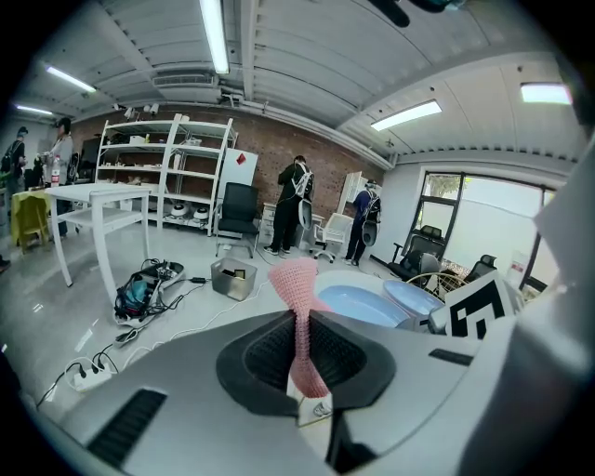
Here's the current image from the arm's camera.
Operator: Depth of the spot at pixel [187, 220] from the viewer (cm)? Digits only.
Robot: 194
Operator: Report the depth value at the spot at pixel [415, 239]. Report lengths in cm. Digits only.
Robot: 188
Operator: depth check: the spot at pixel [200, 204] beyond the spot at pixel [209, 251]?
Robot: Yes.
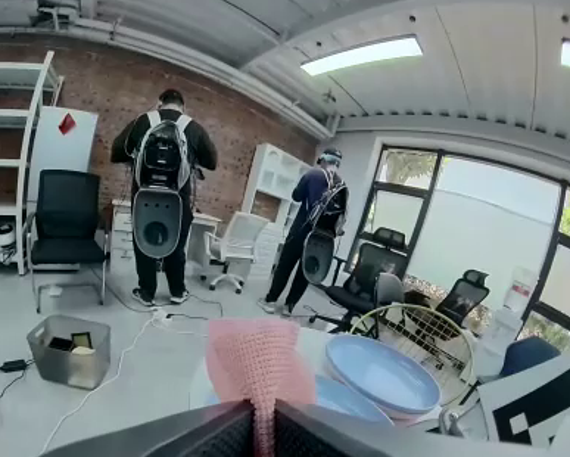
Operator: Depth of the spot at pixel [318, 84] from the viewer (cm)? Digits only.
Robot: 298
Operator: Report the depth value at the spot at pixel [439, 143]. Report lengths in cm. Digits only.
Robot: 276
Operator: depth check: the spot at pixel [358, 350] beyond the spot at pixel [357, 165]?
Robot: No.
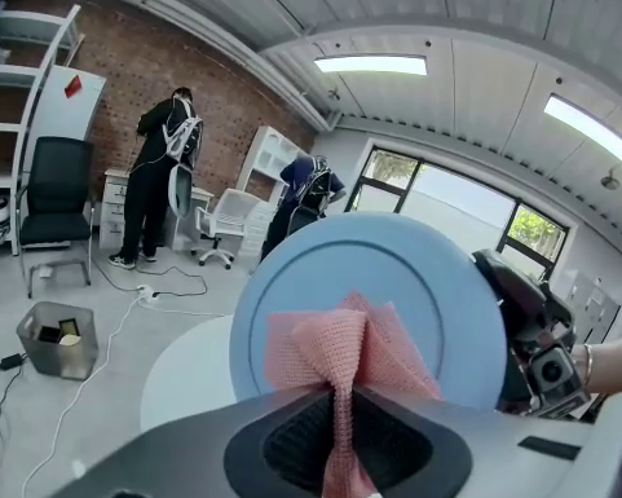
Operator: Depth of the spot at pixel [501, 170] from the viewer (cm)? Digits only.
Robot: 188
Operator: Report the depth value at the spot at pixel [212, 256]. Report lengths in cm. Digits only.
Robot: 234
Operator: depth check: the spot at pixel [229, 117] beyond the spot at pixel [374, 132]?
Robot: No.
